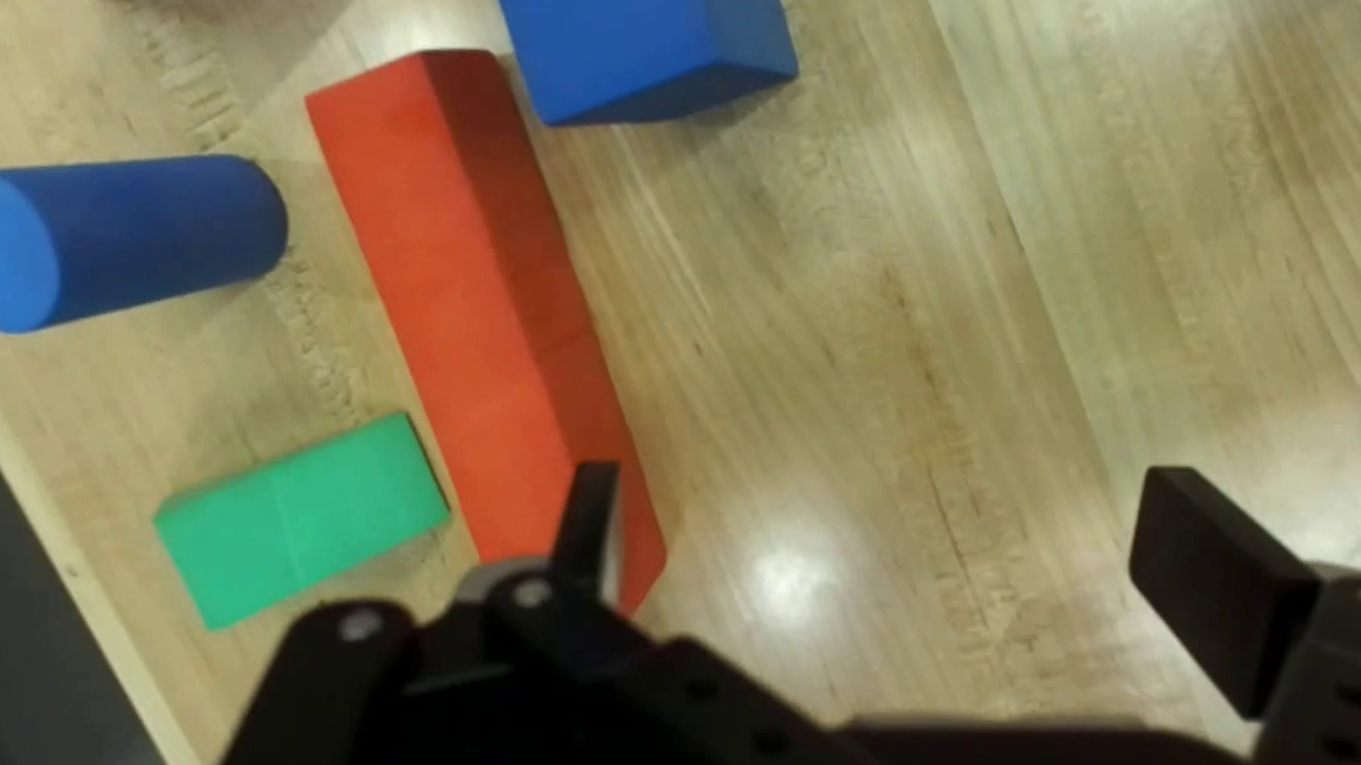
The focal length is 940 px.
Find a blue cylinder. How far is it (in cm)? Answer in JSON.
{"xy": [141, 240], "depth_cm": 23.6}
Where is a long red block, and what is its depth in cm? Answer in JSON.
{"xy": [464, 303], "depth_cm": 23.7}
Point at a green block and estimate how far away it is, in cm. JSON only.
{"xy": [302, 524], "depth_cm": 27.1}
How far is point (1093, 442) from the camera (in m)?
0.241
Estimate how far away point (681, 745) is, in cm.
8.2
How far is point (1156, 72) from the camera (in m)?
0.214
